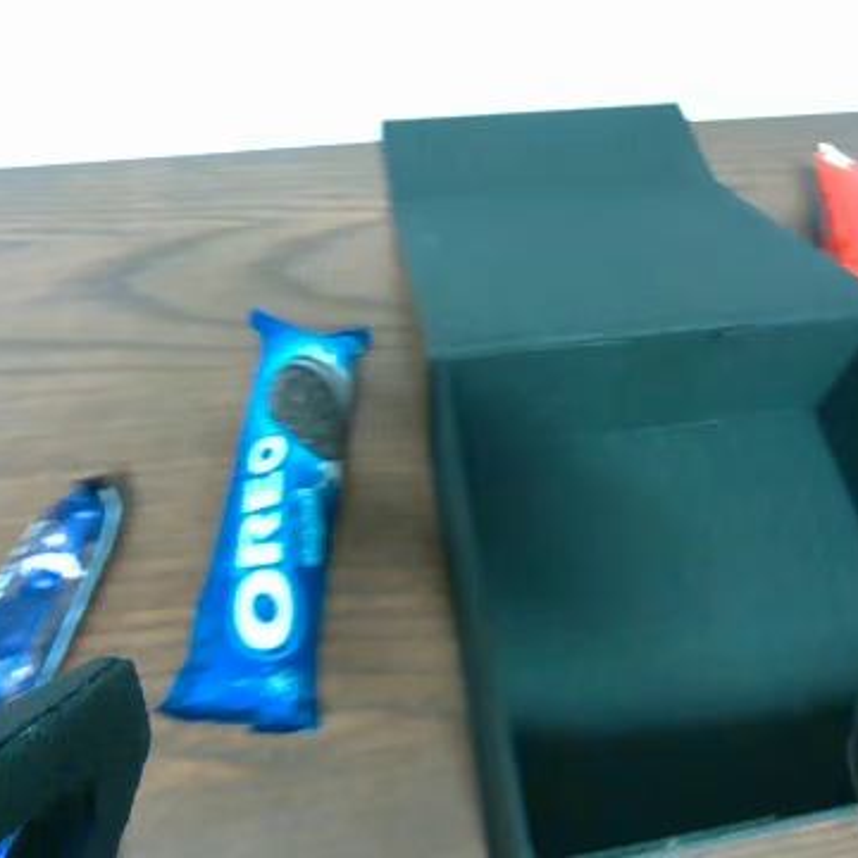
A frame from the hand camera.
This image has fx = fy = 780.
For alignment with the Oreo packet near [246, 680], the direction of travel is left.
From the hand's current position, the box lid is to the right.
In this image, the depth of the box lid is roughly 39.9 cm.
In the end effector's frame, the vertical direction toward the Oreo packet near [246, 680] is down.
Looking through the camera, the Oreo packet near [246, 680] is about 27.8 cm away.
